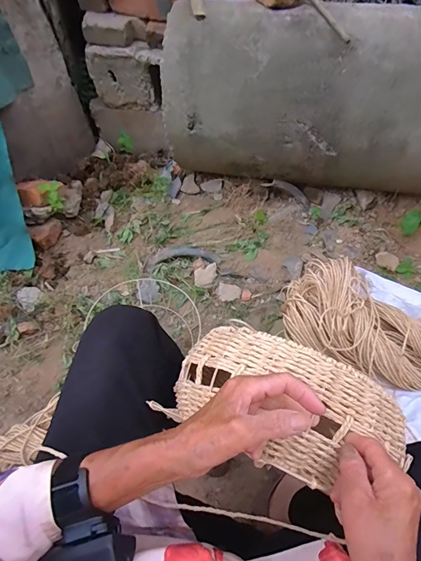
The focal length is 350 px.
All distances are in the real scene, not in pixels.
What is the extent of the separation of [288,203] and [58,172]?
89.1 cm

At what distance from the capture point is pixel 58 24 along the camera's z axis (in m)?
1.264

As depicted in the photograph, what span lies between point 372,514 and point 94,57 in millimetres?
1471

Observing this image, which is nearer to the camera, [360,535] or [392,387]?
[360,535]

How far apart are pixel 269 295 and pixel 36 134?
925 millimetres

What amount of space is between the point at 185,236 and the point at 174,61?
19.90 inches

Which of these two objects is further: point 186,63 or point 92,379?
point 186,63

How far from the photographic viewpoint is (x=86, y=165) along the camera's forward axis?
141.7 centimetres

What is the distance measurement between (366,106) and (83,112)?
107.3cm

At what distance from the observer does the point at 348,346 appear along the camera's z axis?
33.02 inches

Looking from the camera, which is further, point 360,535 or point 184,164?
point 184,164

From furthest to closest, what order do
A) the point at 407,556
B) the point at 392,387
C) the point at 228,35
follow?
1. the point at 228,35
2. the point at 392,387
3. the point at 407,556

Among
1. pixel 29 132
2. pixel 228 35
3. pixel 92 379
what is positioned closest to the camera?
pixel 92 379

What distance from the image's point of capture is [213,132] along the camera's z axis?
1.119 m

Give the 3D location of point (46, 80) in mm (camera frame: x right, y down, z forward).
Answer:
(-534, -655, 1254)

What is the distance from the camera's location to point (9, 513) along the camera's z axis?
26.3cm

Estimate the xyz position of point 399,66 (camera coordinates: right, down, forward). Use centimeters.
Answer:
(49.2, -54.8, 89.7)

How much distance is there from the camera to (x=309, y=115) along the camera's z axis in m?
1.002

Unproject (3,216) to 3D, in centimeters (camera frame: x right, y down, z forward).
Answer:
(-63.1, -19.2, 115.2)

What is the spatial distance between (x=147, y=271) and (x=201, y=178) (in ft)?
1.597

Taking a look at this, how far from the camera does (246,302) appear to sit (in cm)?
105.1

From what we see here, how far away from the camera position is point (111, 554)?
25.3cm

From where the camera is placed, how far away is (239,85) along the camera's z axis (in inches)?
39.95
